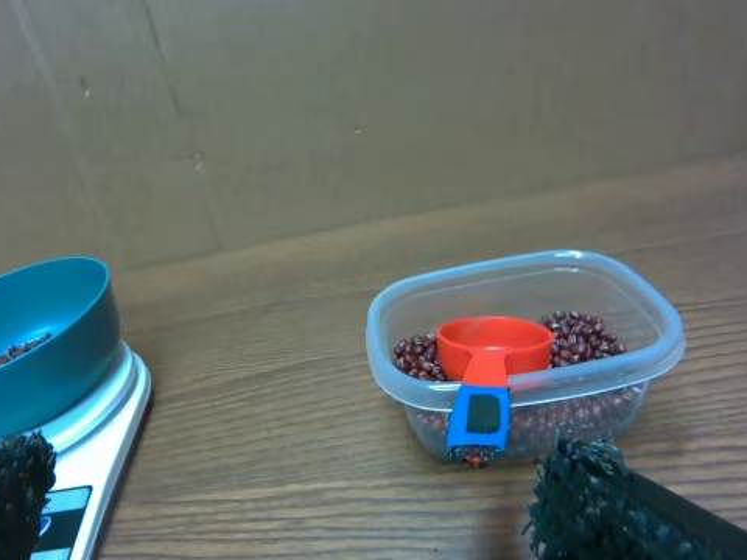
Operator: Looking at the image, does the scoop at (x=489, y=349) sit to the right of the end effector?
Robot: yes
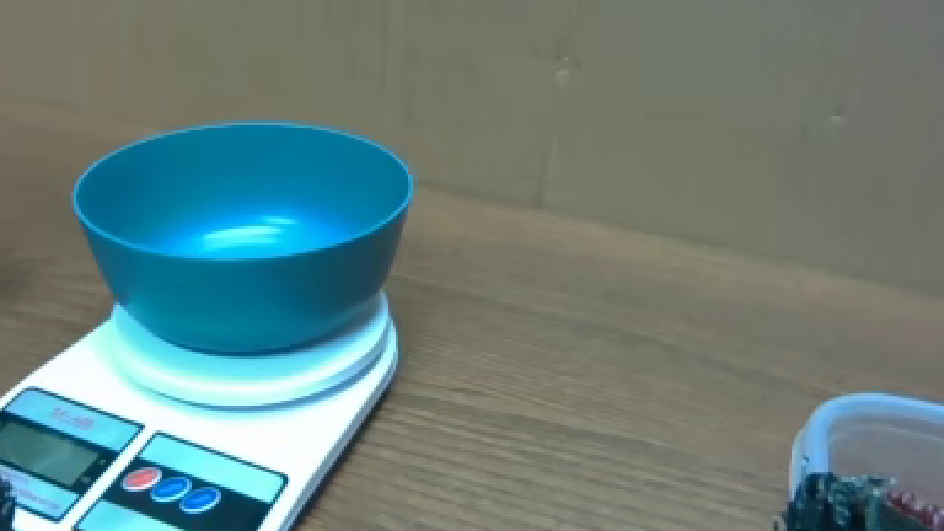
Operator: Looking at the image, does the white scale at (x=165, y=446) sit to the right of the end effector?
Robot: no
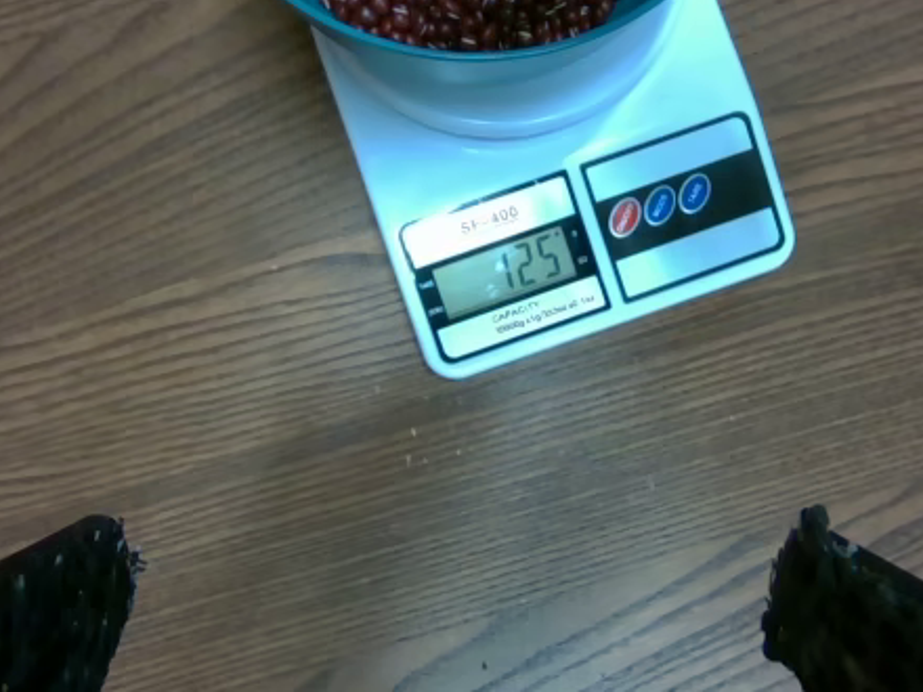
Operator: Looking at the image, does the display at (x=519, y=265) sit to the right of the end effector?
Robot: yes
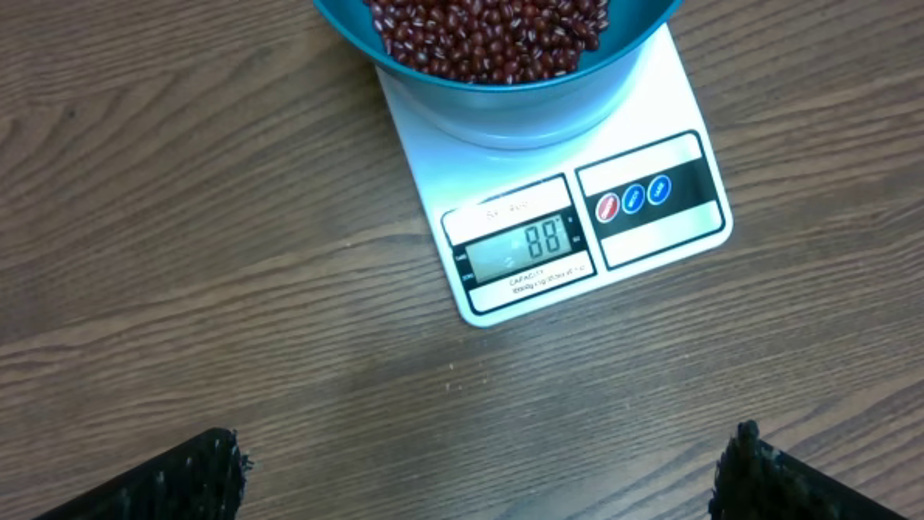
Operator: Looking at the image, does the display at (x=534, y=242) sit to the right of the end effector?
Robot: yes
